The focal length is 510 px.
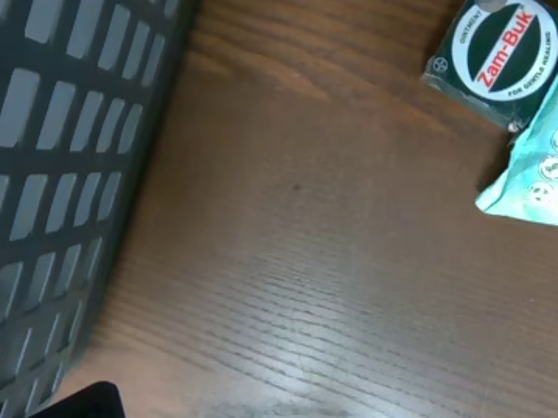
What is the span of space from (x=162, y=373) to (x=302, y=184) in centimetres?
15.0

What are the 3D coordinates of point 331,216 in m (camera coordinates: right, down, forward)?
(0.033, 0.005, 0.303)

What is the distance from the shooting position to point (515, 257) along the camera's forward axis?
27.9 centimetres

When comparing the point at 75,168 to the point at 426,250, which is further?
the point at 426,250

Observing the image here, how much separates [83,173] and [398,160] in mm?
164

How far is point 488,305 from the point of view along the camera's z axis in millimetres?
283

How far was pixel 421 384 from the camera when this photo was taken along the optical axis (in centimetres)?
29.4

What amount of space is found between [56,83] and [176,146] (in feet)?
0.419

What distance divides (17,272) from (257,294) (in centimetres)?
13.6

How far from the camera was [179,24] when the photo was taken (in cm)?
28.9

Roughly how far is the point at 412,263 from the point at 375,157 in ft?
0.219

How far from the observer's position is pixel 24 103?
18.2 centimetres

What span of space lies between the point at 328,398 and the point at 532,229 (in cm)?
16.1

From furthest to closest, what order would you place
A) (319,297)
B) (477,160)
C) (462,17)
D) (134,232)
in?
1. (134,232)
2. (319,297)
3. (477,160)
4. (462,17)

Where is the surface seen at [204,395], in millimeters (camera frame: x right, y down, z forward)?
(-46, 118, 325)

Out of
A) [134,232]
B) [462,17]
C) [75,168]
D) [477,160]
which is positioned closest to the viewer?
[75,168]

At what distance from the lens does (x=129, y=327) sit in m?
0.334

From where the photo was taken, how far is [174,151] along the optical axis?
1.058 ft

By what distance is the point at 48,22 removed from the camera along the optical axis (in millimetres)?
180

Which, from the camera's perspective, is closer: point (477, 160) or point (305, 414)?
point (477, 160)

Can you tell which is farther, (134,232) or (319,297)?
(134,232)

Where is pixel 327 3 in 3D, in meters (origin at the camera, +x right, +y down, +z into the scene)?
(0.029, -0.119, 0.299)

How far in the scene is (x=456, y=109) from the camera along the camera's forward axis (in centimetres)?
28.4
